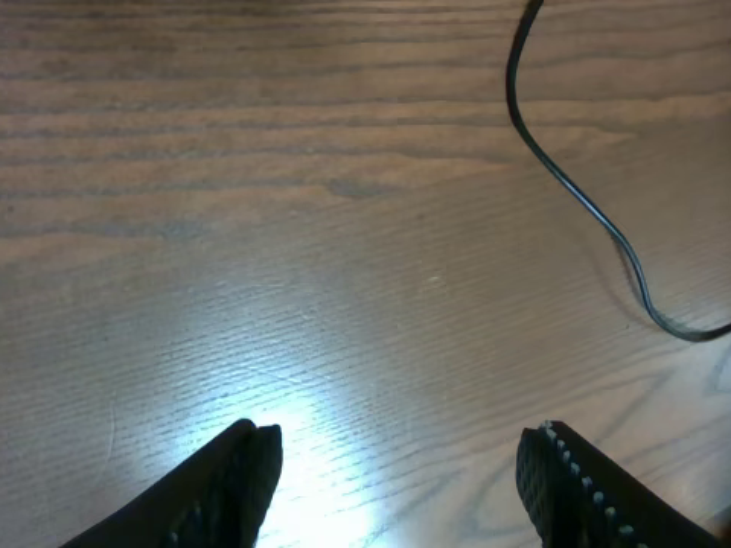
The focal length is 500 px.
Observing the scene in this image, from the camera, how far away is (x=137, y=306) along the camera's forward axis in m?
0.231

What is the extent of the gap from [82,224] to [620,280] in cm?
31.5

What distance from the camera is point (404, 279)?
0.272m

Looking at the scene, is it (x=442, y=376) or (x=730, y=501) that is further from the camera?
(x=730, y=501)

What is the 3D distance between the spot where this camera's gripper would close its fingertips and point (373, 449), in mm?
203

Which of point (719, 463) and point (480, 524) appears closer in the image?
point (480, 524)

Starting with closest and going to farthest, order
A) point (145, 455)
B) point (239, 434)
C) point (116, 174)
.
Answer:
point (239, 434) → point (116, 174) → point (145, 455)

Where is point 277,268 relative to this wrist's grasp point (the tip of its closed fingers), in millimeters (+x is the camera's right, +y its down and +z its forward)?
(-49, -36, 154)

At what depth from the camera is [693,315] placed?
35.8cm

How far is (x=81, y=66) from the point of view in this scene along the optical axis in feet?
0.681

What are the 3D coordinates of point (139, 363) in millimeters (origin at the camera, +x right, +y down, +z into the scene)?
(-104, 41, 236)

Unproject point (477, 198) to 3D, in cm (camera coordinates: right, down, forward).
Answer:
(6.4, -4.3, 27.8)

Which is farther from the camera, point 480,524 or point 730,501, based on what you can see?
point 730,501

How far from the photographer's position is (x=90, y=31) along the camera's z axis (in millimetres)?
206

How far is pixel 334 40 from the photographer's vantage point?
0.237 meters

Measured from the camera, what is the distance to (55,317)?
222 mm

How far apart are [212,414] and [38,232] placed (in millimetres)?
112

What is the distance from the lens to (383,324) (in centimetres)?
27.3

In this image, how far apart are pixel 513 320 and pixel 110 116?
9.35 inches

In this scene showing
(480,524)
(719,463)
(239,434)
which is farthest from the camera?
(719,463)

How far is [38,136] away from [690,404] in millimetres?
456

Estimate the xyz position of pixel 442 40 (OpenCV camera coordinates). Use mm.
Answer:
(40, -122, 255)

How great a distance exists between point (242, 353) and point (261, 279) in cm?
3.8

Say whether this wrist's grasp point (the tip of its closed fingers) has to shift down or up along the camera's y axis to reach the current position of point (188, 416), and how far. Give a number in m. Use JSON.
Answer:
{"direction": "down", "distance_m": 0.036}

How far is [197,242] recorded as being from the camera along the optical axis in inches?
9.22

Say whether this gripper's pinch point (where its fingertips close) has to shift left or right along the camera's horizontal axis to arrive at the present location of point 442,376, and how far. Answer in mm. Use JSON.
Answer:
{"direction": "right", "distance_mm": 40}

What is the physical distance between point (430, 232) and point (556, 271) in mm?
95
